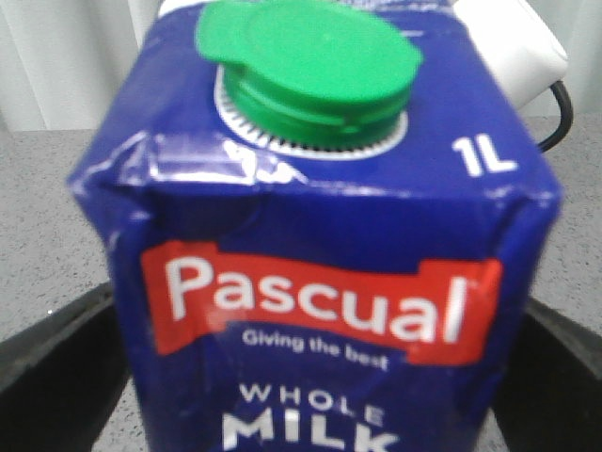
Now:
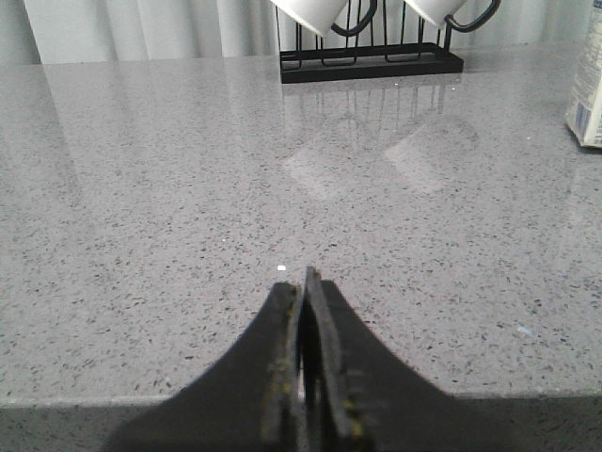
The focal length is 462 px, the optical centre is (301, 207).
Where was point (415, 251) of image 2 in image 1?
out of view
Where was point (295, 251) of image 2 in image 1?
out of view
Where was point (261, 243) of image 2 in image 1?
out of view
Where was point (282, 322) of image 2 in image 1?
on the gripper
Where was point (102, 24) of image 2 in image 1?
out of view
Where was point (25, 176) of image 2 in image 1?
out of view
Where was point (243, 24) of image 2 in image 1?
hidden
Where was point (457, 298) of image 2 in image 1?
out of view
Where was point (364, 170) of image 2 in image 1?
out of view
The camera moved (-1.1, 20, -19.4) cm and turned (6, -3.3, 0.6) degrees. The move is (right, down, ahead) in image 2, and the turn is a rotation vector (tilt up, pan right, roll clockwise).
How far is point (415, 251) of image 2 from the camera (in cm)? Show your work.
In image 1: out of view, so can't triangulate
Estimated depth ≈ 24.7 cm
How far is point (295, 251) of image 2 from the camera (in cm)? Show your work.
In image 1: out of view, so can't triangulate
Estimated depth ≈ 25.2 cm
